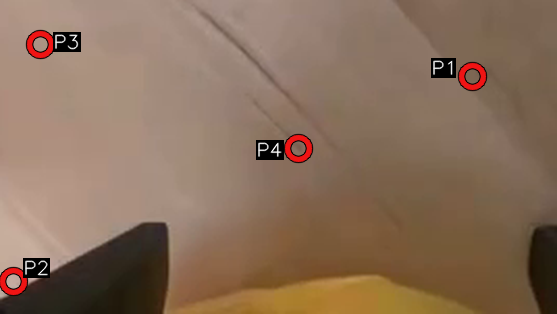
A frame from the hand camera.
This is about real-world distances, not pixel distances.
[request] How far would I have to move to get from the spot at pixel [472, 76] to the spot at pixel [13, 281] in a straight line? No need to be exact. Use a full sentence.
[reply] Between the spot at pixel [472, 76] and the spot at pixel [13, 281], the distance is 118 millimetres.
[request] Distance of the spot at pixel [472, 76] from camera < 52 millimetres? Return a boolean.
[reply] False
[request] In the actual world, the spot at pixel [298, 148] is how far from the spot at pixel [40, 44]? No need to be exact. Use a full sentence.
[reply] The distance separating the spot at pixel [298, 148] and the spot at pixel [40, 44] is roughly 54 millimetres.
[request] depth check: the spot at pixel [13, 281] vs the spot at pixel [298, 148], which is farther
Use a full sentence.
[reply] Between the spot at pixel [13, 281] and the spot at pixel [298, 148], the greater distance from the camera belongs to the spot at pixel [13, 281].
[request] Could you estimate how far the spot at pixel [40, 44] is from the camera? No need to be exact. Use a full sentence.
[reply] The distance between the lens and the spot at pixel [40, 44] is 129 millimetres.
